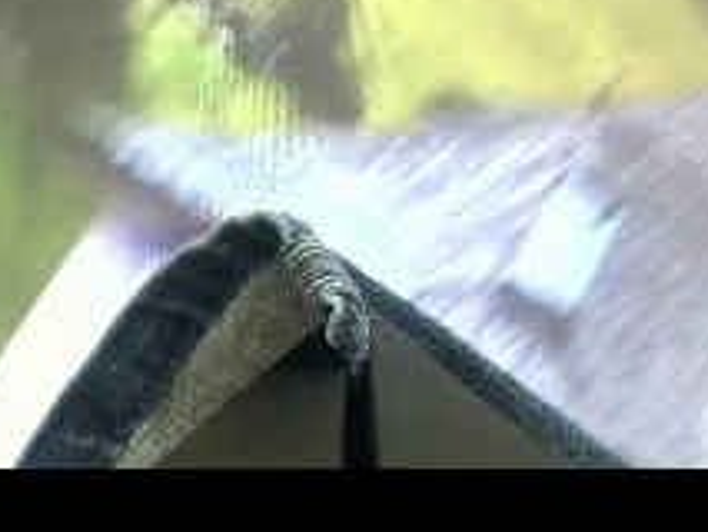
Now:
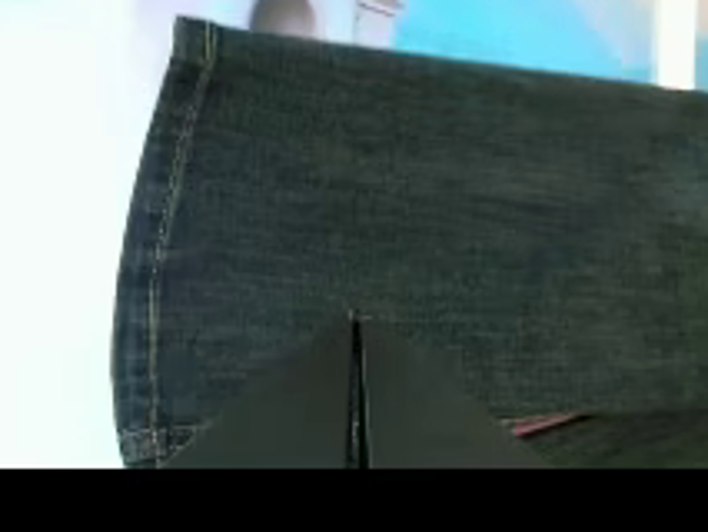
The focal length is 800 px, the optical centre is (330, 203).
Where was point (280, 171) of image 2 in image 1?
out of view
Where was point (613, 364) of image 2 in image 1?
out of view
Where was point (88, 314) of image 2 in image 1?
out of view
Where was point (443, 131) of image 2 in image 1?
out of view
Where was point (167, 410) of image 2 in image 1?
out of view
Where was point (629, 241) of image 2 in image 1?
out of view
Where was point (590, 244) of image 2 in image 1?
out of view
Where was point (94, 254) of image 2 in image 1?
out of view
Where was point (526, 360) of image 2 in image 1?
out of view
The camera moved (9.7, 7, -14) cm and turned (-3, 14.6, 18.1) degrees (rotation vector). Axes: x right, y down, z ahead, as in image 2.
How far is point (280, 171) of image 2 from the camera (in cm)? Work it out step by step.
Match in image 1: out of view, so can't triangulate
Depth by eye ≈ 37.6 cm
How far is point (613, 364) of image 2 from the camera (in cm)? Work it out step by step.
Match in image 1: out of view, so can't triangulate
Depth by eye ≈ 41.3 cm
